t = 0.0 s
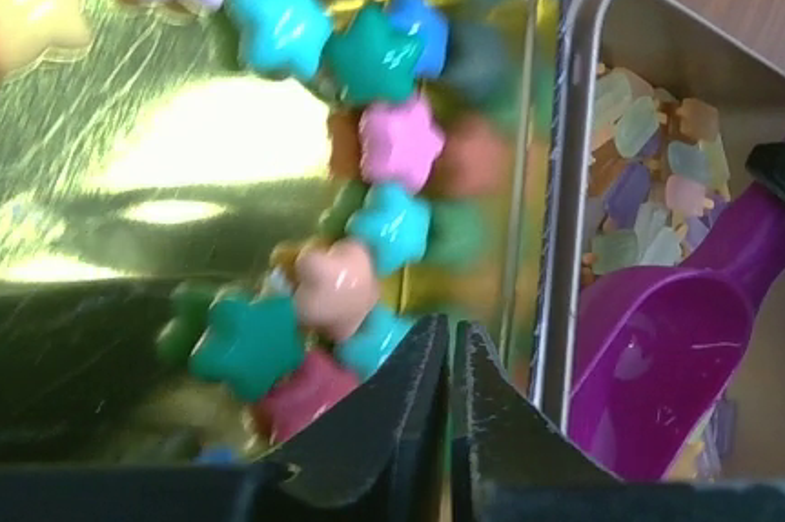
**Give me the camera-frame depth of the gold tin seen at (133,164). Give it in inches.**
5.6 in

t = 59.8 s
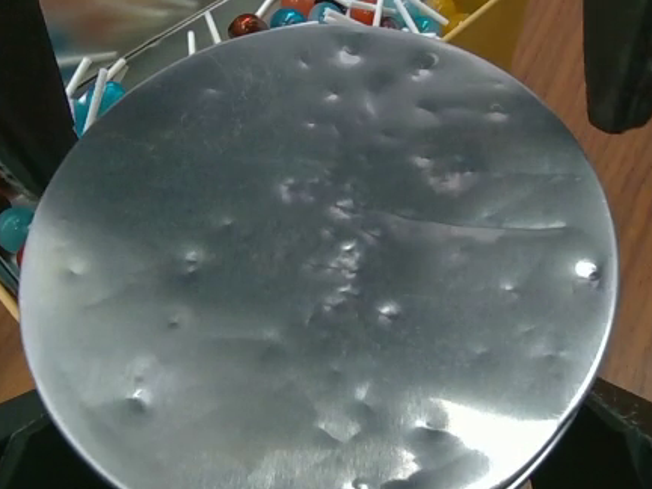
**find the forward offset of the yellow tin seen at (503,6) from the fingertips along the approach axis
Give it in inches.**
4.1 in

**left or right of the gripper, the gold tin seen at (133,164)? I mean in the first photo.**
Left

